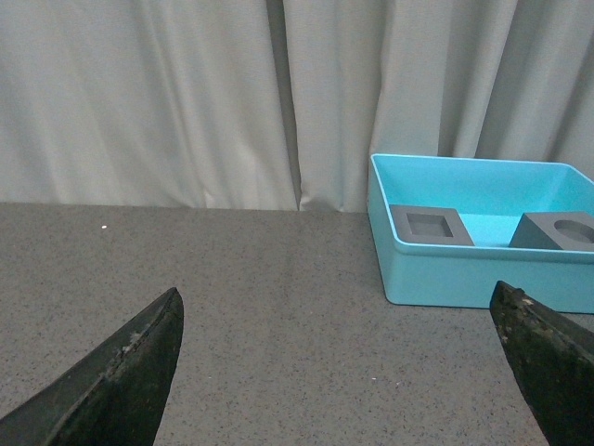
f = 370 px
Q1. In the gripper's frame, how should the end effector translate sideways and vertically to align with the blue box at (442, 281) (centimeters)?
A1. 16.0 centimetres to the right, 20.1 centimetres down

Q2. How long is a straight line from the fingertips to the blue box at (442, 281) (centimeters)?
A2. around 36.8 centimetres

